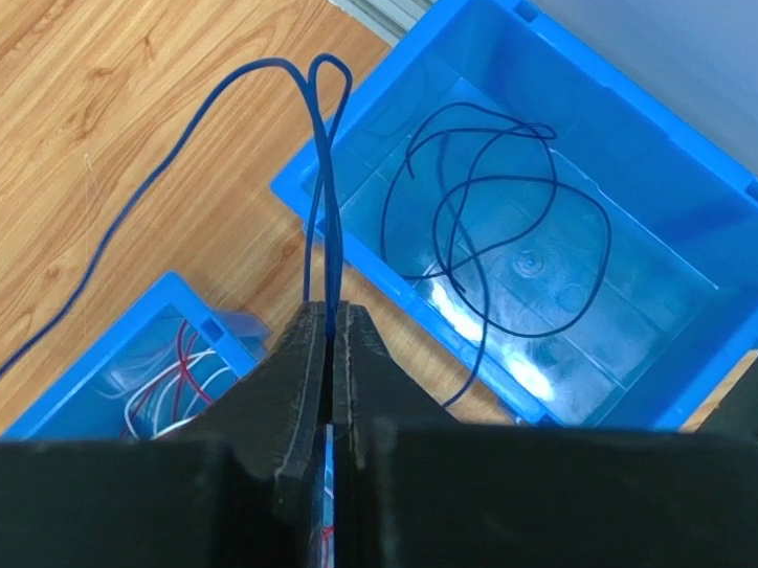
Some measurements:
Q: Tell me how wide the blue bin seen at (x=526, y=176) is.
A: Roughly 15.0 centimetres
Q: distance camera the blue bin seen at (x=526, y=176)
A: Roughly 42.1 centimetres
